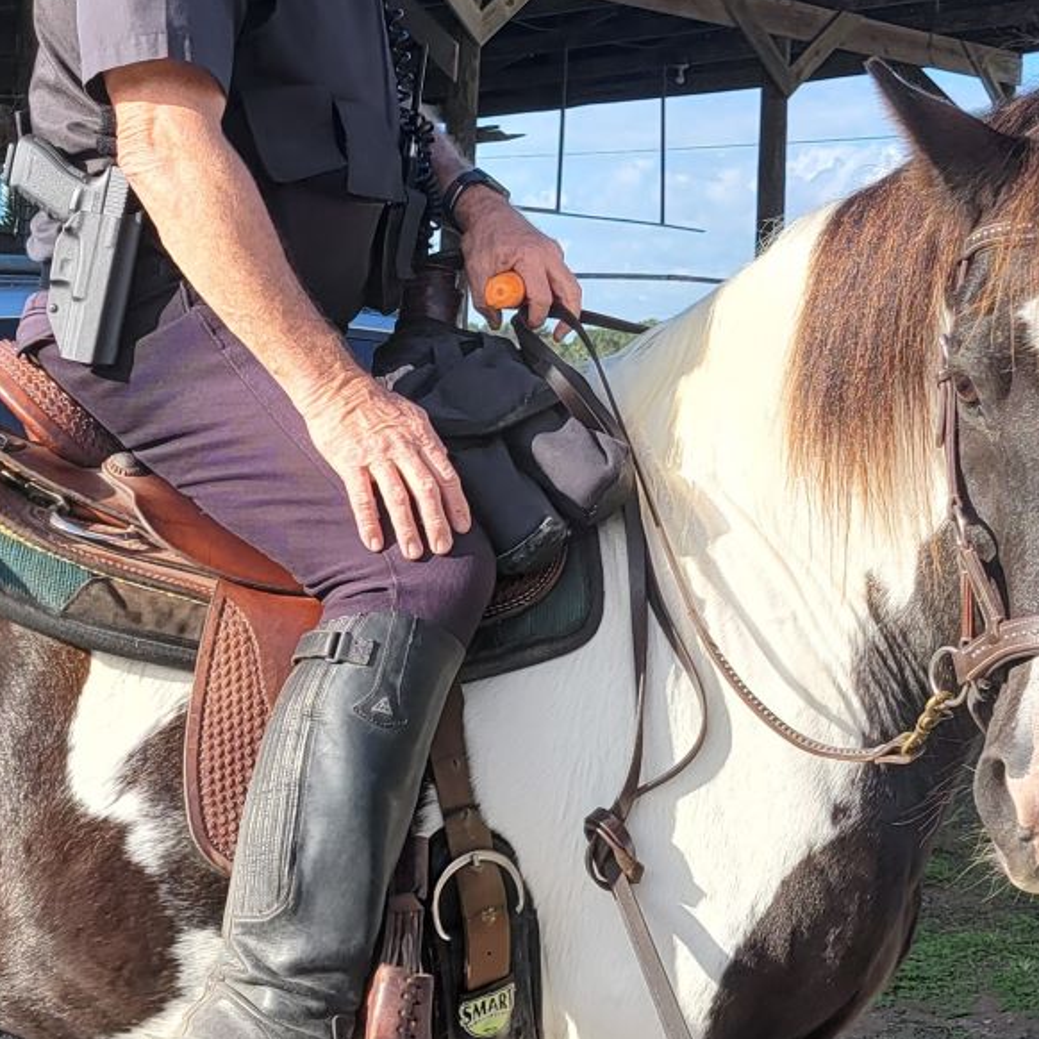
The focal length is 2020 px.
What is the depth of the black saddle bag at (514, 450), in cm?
232.2
